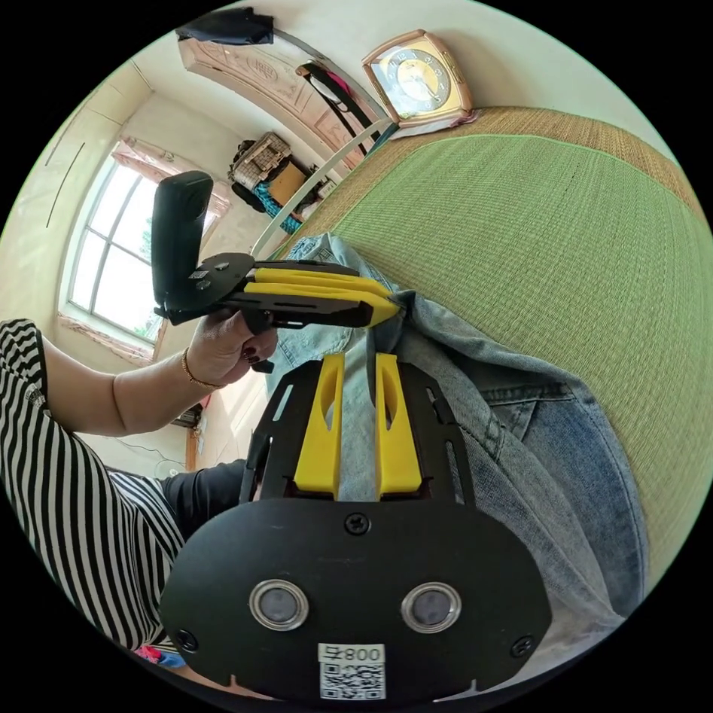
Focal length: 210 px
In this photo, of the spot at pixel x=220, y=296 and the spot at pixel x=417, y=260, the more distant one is the spot at pixel x=417, y=260.
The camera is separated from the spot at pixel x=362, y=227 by 321 mm.
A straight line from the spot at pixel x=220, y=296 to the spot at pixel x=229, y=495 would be 270 mm long.
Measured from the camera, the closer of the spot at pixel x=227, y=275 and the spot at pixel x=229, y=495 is the spot at pixel x=227, y=275.
